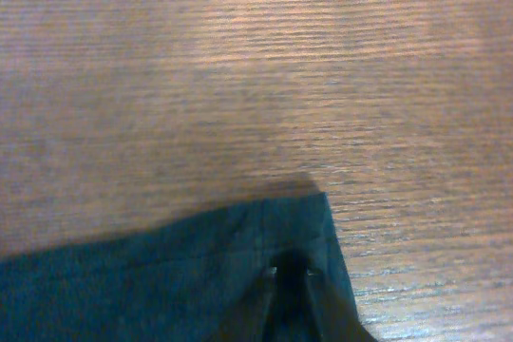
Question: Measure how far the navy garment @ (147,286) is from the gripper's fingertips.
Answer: about 2 in

